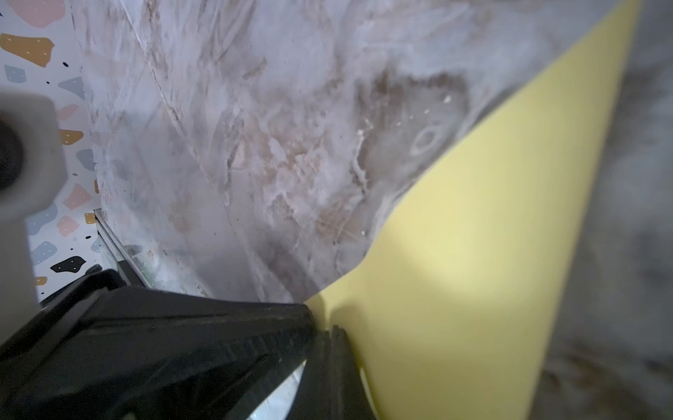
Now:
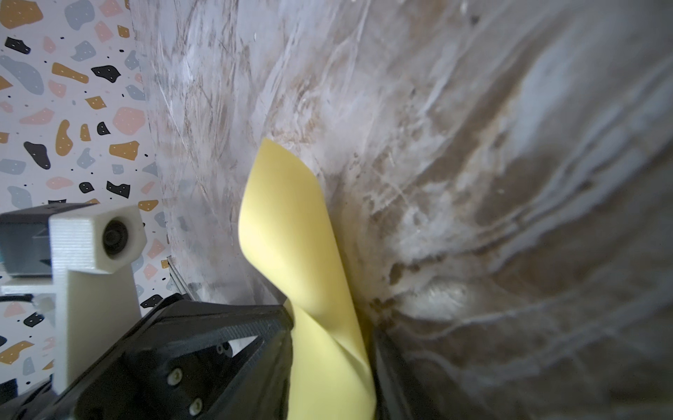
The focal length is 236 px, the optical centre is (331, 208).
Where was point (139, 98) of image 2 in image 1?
out of view
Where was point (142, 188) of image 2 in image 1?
[58, 111]
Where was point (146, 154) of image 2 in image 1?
[66, 63]
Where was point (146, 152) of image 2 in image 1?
[66, 59]
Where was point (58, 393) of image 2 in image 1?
out of view
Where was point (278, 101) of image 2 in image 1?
out of view
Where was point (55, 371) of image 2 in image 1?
out of view
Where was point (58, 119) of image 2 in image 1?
out of view
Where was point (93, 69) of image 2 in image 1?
out of view
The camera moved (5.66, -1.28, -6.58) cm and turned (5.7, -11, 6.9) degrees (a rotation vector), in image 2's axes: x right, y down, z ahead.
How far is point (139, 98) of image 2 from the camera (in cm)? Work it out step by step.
Match in image 1: out of view, so can't triangulate
Depth by eye ~ 53.7 cm
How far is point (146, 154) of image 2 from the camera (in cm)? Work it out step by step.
Match in image 1: (66, 63)
Lens distortion: small, but non-square pixels can throw off triangulation
Depth by eye ~ 55.5 cm
